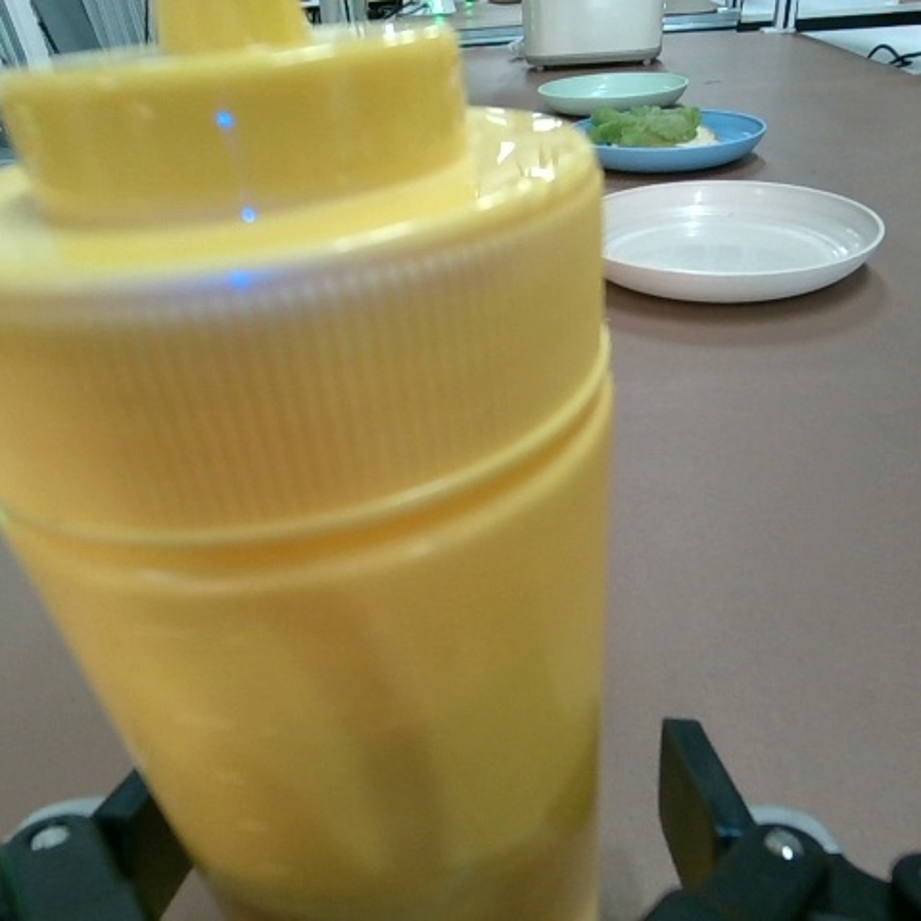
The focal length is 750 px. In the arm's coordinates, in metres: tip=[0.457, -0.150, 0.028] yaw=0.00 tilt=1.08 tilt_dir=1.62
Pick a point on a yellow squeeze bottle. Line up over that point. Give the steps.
Yellow squeeze bottle: pixel (259, 346)
Going straight down, the gripper lands at: (466, 822)
Gap right in the image ~ 0.000 m
Gap up in the image ~ -0.044 m, ignoring height (the point only appears above the landing spot because of the viewpoint)
Image right, in the arm's axes = (cos(yaw), sin(yaw)) = (cos(0.00), sin(0.00)) = (1.000, 0.000)
Image up, in the arm's axes = (-sin(yaw), cos(yaw)) = (0.000, 1.000)
Move = gap right * image right + gap up * image up = 0.000 * (1.000, 0.000) + (-0.044) * (0.000, 1.000) = (0.000, -0.044) m
Goal = tip + move = (0.457, -0.150) + (0.000, -0.044) = (0.457, -0.194) m
Distance to move = sqrt(0.000**2 + (-0.044)**2) = 0.044 m
Lined up already (within 0.02 m)? 0.044 >= 0.02, so no
